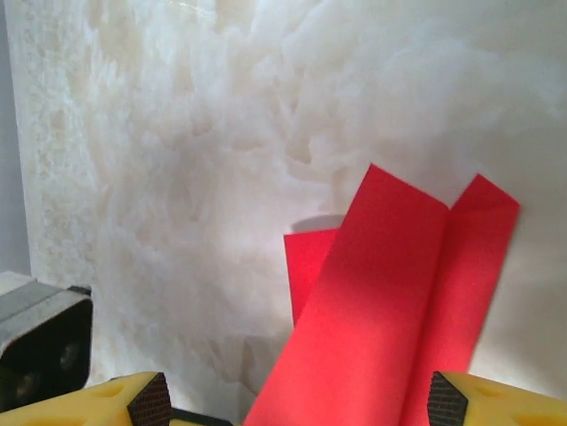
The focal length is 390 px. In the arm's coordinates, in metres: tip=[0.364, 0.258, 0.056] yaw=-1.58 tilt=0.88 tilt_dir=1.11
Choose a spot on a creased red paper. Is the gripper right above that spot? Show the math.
Creased red paper: pixel (387, 319)
Spot straight below the gripper: (374, 358)
Error right in the picture ≈ 0.003 m
Error up in the picture ≈ 0.012 m
Picture right, in the arm's axes = (cos(yaw), sin(yaw)) = (cos(-1.58), sin(-1.58)) = (-0.009, -1.000)
Picture up, in the arm's axes = (-sin(yaw), cos(yaw)) = (1.000, -0.009)
Move = error right · picture right + error up · picture up = 0.003 · (-0.009, -1.000) + 0.012 · (1.000, -0.009) = (0.012, -0.003) m
New position = tip + move = (0.364, 0.258) + (0.012, -0.003) = (0.376, 0.255) m
Distance to move = √(0.012² + (-0.003)²) = 0.012 m
Lined up (within 0.02 m)? 0.012 < 0.02, so yes
